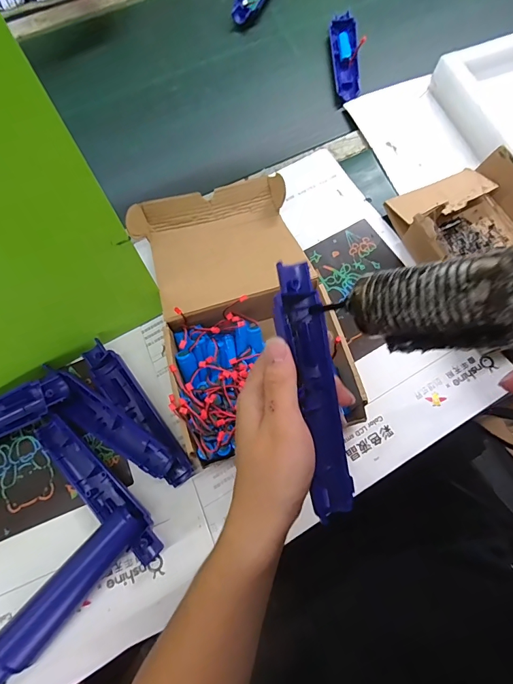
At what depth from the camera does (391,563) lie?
15.74 inches

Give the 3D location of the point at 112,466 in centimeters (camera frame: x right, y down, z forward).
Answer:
(-14.2, 12.3, 38.3)

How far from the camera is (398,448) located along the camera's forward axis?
388 millimetres

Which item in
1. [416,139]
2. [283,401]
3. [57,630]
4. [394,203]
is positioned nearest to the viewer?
[283,401]

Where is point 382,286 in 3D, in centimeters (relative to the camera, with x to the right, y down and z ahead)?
(7.1, -3.1, 21.9)

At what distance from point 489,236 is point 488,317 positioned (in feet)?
1.143

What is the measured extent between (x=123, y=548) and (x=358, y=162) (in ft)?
1.688

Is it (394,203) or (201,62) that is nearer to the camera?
(394,203)

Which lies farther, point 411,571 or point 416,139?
point 416,139

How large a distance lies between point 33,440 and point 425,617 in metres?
0.424

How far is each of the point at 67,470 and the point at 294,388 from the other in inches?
10.45

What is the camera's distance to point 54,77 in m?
0.585

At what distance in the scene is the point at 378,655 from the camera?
1.174 ft

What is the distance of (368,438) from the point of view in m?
0.391

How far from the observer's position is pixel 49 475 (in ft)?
1.262

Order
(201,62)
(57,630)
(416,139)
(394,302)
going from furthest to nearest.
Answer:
(201,62)
(416,139)
(57,630)
(394,302)

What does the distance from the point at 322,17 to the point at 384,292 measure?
604 mm

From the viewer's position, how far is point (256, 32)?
0.594 meters

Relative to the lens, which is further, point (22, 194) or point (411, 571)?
point (22, 194)

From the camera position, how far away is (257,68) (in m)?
0.564

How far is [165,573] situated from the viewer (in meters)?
0.351

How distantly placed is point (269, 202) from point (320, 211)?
0.065 m

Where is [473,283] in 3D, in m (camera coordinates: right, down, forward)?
(0.101, -0.027, 0.182)
